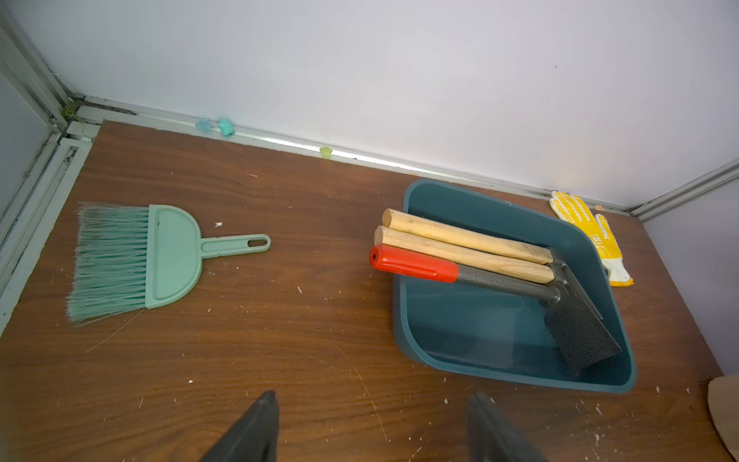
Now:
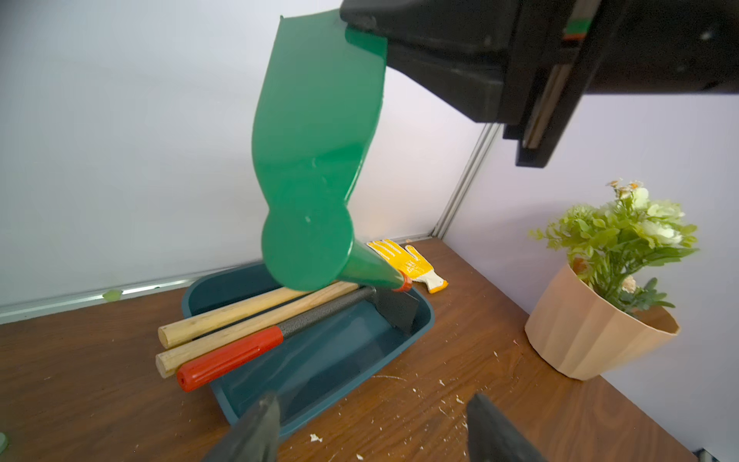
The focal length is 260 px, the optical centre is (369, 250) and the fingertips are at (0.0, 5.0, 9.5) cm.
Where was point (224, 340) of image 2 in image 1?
[422, 249]
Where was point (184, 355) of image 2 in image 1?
[397, 240]
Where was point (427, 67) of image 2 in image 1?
out of view
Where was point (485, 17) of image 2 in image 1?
out of view
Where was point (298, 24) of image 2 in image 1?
out of view
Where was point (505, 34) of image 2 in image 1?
out of view
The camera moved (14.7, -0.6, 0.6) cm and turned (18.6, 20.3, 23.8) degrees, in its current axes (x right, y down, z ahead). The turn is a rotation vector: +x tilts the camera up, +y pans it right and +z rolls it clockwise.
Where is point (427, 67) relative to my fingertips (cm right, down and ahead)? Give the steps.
Same point in image 1: out of view, so can't triangulate
Estimated depth ≈ 10.2 cm
Right of the camera ≈ 2.3 cm
Down from the camera ≈ -6.7 cm
Offset = (right, down, depth) − fingertips = (2.3, -6.7, 10.2) − (0.0, 5.0, 9.5) = (2.3, -11.7, 0.7) cm
Between the fingers? no
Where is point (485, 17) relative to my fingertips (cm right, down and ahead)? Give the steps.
Same point in image 1: out of view, so can't triangulate
Estimated depth ≈ 8.0 cm
Right of the camera ≈ 3.5 cm
Down from the camera ≈ -6.7 cm
Offset = (right, down, depth) − fingertips = (3.5, -6.7, 8.0) − (0.0, 5.0, 9.5) = (3.5, -11.7, -1.5) cm
Between the fingers? no
